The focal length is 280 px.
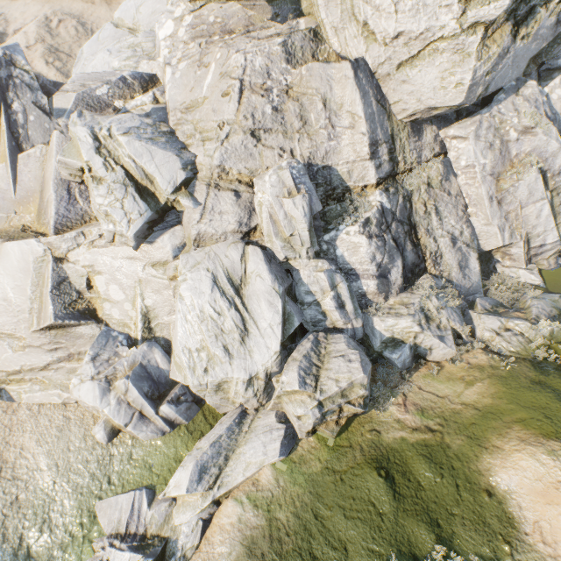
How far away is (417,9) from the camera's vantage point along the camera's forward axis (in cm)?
1045

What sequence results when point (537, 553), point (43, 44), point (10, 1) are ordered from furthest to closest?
1. point (10, 1)
2. point (43, 44)
3. point (537, 553)

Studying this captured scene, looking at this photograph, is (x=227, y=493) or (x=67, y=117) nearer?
(x=227, y=493)

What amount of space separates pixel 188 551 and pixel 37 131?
59.8 ft

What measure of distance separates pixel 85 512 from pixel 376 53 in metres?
21.1

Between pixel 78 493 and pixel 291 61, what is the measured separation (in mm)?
19493

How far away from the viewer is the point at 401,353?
436 inches

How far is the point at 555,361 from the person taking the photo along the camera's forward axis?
10.4 m

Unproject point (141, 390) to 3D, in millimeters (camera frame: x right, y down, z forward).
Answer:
(-5626, 4455, 11359)

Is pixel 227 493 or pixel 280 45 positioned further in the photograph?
pixel 280 45

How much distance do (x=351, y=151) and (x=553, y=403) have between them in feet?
38.2

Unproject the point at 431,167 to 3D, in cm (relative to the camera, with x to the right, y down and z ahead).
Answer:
(716, -534, 1329)

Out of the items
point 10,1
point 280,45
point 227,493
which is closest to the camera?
point 227,493

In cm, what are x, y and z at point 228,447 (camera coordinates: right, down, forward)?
(-196, 628, 1055)

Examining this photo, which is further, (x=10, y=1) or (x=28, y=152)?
(x=10, y=1)

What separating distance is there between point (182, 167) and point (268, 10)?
818 cm

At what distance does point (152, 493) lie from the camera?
10.1 m

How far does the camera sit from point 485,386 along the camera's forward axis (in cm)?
1025

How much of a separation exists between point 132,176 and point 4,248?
261 inches

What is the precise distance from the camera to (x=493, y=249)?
14.4 meters

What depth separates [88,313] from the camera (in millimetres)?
12383

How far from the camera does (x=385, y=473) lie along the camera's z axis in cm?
896

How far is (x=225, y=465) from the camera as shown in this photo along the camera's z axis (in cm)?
1021
